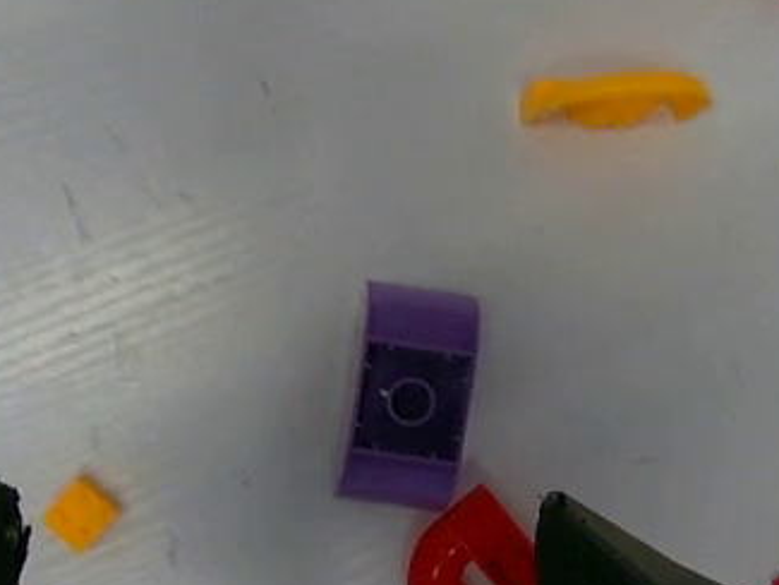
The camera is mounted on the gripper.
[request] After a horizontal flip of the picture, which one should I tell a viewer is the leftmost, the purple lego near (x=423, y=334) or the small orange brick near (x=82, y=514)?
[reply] The purple lego
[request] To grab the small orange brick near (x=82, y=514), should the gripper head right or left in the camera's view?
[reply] Left
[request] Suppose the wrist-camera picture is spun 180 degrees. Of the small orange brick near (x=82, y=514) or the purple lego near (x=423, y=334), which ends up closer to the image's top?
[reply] The small orange brick
